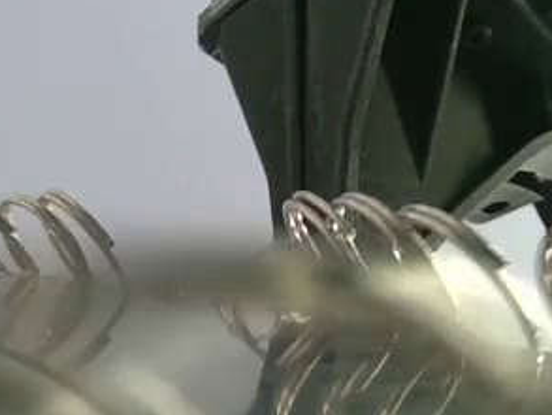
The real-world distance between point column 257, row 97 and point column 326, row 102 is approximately 2.1 centimetres.
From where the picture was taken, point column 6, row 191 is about 67.5 centimetres away.
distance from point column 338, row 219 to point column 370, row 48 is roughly 3.3 centimetres
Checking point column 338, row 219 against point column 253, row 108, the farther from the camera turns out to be point column 253, row 108.
